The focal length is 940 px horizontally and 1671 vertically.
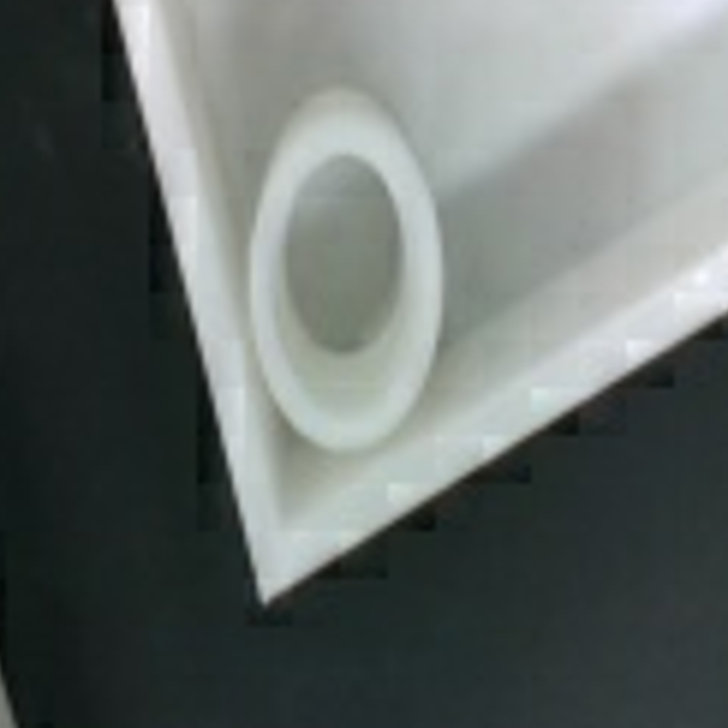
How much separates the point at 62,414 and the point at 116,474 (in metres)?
0.01

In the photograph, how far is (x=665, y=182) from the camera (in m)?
0.18

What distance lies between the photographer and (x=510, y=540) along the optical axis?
0.20 metres

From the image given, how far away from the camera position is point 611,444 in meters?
0.19

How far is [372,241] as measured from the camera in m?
0.18

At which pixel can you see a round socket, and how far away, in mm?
(343, 259), 184 mm

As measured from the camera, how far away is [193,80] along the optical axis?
17.3cm

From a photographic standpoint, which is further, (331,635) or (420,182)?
(331,635)

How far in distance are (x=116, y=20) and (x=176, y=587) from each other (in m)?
0.07

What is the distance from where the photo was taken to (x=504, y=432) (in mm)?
166

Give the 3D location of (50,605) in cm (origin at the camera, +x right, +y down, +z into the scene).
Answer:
(-6.4, 2.8, 19.2)

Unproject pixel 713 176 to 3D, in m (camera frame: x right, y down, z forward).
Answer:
(0.067, -0.020, 0.185)

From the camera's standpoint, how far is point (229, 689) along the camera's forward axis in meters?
0.20

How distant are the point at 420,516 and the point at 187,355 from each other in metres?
0.05

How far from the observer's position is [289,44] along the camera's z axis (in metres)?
0.18

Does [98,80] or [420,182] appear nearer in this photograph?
[420,182]

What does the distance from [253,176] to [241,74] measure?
0.036 ft

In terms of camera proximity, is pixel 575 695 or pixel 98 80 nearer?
pixel 98 80
